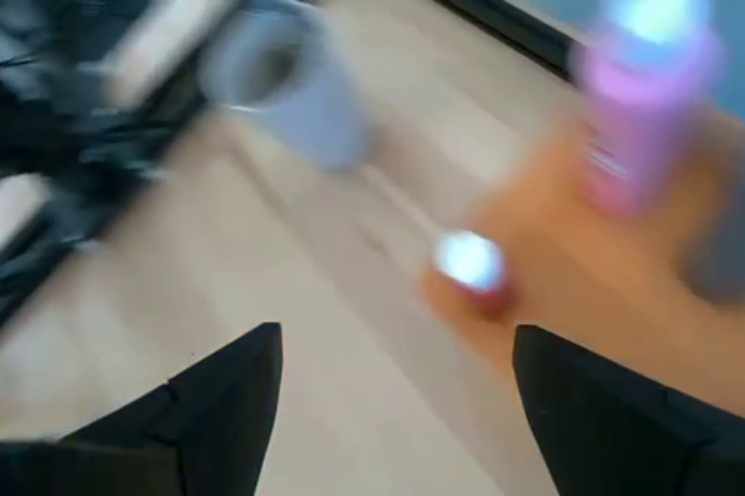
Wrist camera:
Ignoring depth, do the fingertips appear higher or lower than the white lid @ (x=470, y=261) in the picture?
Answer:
Lower
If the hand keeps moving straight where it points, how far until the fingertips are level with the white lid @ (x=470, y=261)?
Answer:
13.8 centimetres
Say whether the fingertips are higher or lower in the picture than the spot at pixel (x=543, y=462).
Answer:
Higher
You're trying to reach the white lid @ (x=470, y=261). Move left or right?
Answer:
Right
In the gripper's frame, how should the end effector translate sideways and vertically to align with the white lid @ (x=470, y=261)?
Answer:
Right 4.7 centimetres, then down 3.1 centimetres
